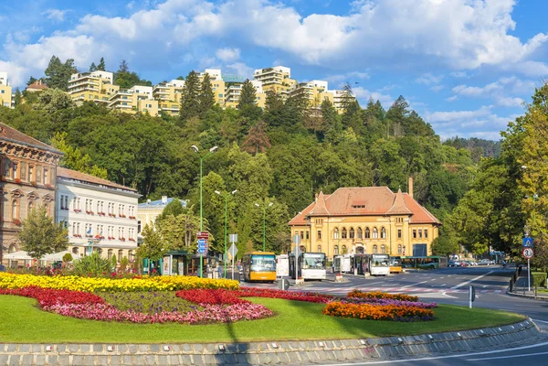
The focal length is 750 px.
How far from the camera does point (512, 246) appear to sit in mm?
70562

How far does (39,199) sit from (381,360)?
59877mm

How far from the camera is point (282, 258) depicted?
77188mm

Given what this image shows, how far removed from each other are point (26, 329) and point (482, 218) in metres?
66.9

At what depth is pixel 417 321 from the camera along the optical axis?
2142 centimetres

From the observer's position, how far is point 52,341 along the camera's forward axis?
603 inches

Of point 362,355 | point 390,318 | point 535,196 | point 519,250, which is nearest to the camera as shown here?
point 362,355

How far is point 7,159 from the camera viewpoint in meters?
66.9

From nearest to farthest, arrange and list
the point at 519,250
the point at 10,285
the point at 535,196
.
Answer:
1. the point at 10,285
2. the point at 535,196
3. the point at 519,250

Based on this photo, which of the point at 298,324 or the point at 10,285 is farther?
the point at 10,285

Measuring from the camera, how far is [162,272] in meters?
66.6

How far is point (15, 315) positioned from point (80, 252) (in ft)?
200

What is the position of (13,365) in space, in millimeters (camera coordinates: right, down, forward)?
(-5047, 3527, 14531)

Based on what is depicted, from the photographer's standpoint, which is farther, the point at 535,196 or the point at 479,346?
the point at 535,196

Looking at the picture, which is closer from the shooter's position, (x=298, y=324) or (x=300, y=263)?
(x=298, y=324)

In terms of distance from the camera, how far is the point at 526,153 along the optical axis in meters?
58.2

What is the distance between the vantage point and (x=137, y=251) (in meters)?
76.6

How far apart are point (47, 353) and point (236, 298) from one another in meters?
8.80

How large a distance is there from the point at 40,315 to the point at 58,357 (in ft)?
16.8

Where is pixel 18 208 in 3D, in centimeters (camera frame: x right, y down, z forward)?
(-2321, 228, 6825)

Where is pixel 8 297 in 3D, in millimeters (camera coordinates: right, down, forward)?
(-8128, 3511, 23000)

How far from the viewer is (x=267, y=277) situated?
65.0 meters

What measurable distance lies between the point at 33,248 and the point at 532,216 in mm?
37467
